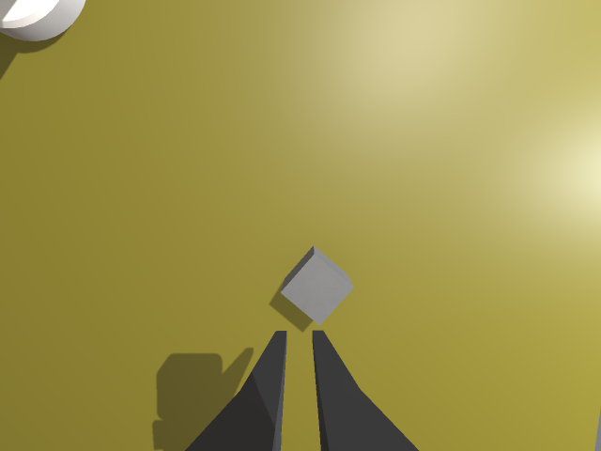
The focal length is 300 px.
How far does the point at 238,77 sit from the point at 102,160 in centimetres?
12.0

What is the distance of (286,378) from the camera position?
0.783ft

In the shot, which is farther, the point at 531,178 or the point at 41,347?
the point at 41,347

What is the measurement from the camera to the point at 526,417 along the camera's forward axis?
23.6cm

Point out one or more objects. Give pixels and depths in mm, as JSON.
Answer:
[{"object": "cube", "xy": [316, 286], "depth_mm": 195}]

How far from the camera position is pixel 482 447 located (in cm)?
24.0

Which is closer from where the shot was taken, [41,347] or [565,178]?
[565,178]

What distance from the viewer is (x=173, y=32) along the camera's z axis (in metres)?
0.215

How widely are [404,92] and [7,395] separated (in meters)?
0.400

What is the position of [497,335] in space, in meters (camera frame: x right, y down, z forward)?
(0.153, 0.086, 0.230)

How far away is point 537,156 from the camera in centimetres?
21.6

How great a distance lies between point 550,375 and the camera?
0.761 ft

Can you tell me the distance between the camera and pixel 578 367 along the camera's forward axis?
23.1cm

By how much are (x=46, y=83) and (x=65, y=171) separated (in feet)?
0.216

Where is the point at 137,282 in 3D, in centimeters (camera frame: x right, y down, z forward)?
(-12.9, 4.5, 23.4)

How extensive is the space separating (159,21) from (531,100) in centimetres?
27.4

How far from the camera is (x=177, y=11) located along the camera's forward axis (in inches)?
8.41

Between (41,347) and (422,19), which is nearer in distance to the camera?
(422,19)
